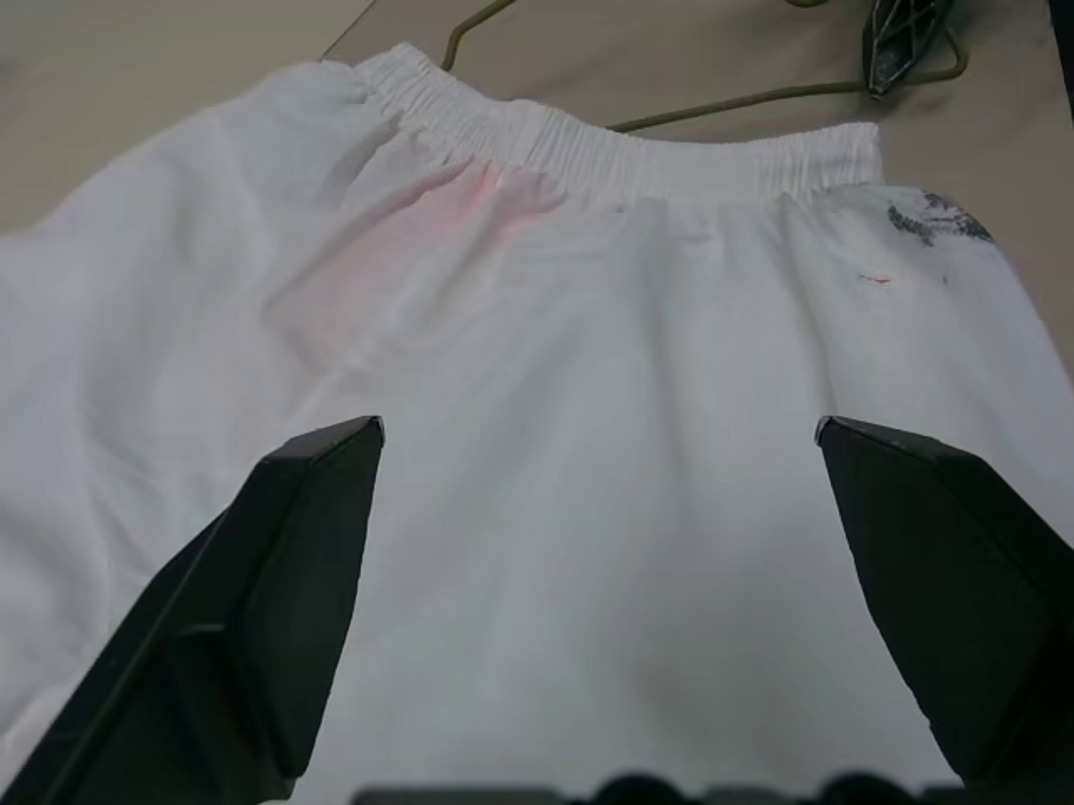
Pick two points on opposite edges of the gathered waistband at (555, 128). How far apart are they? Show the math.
True size ≈ 20.8 cm
Opposite edges: (378, 98), (873, 182)
Size in the image = sqrt((873 - 378)^2 + (182 - 98)^2) = 502 px
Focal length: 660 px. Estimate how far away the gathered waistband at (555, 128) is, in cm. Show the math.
Depth = focal length * true size / size in the image = 660 * 20.8 / 502 = 27.3 cm
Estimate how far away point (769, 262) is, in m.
0.230
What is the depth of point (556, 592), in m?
0.167
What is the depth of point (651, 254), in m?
0.236
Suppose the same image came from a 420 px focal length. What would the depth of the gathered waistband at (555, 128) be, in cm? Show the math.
Depth = focal length * true size / size in the image = 420 * 20.8 / 502 = 17.4 cm
